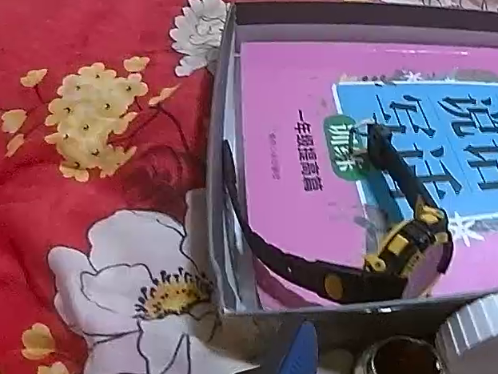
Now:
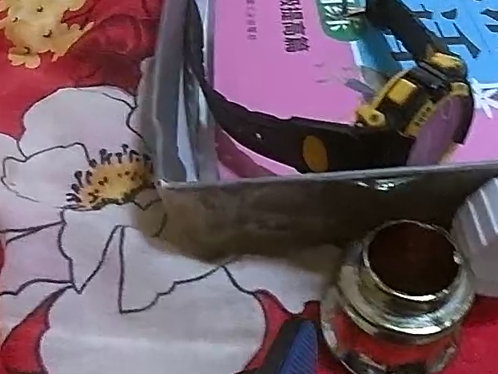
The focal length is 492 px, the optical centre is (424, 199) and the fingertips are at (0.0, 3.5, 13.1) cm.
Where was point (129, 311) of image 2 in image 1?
out of view
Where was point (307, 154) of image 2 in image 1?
[328, 286]
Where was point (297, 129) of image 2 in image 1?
[320, 269]
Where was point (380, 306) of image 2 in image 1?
out of view
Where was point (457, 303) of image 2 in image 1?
out of view
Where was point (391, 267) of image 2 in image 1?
[390, 370]
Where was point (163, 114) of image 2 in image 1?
[217, 253]
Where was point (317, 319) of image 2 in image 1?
out of view
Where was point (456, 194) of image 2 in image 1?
[438, 317]
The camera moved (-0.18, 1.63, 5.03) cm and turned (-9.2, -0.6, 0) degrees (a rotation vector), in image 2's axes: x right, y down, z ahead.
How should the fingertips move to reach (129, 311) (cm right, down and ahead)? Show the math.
In image 1: out of view, so can't triangulate
Depth ≈ 11.2 cm
Right of the camera ≈ -7.9 cm
Down from the camera ≈ 3.0 cm
Offset = (right, down, depth) − fingertips = (-7.9, 3.0, 11.2) − (0.0, 3.5, 13.1) = (-7.9, -0.5, -1.9) cm
Between the fingers? no
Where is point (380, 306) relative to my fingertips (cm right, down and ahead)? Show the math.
In image 1: out of view, so can't triangulate
Depth ≈ 11.7 cm
Right of the camera = (x − centre x) × depth ÷ focal length = (380 − 424) × 11.7 ÷ 492 = -1.0 cm
Down from the camera = (y − centre y) × depth ÷ focal length = (306 − 199) × 11.7 ÷ 492 = 2.5 cm
Offset = (right, down, depth) − fingertips = (-1.0, 2.5, 11.7) − (0.0, 3.5, 13.1) = (-1.0, -1.0, -1.4) cm
Between the fingers? maybe
